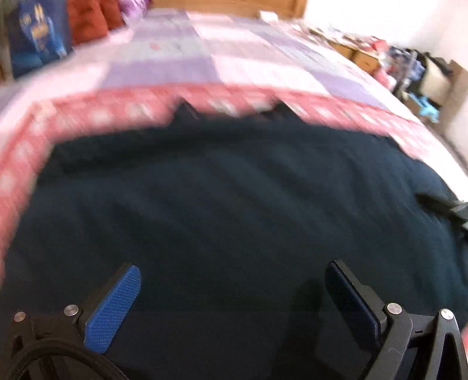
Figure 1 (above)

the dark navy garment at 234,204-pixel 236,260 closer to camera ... Pixel 236,260.
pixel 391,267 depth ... 108 millimeters.
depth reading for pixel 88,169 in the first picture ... 138 millimeters.
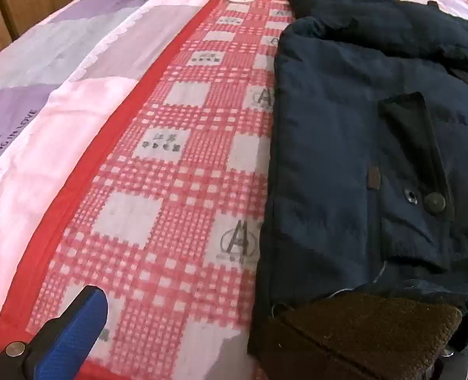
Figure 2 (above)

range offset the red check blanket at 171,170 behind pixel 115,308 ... 56 millimeters.
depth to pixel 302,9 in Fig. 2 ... 313 millimeters.
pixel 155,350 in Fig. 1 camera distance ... 70 millimeters.
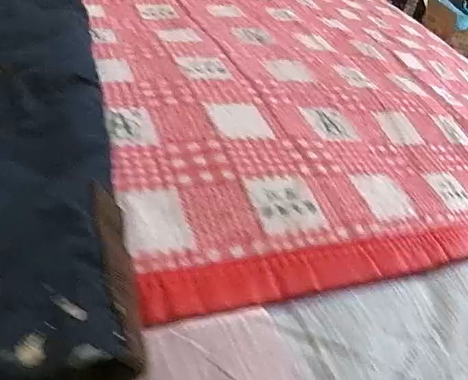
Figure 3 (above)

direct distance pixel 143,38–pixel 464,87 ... 442 millimeters.
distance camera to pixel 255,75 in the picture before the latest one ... 245 millimeters.
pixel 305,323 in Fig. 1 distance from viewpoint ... 86 millimeters.
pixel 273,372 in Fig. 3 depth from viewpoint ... 168 millimeters.
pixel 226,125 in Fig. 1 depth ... 177 millimeters.
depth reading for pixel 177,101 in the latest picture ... 293 millimeters.
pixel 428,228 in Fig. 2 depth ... 137 millimeters.
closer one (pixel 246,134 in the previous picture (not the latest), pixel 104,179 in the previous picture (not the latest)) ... Pixel 104,179 in the previous picture (not the latest).
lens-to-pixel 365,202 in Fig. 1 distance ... 143 millimeters.
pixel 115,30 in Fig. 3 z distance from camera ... 374 millimeters.
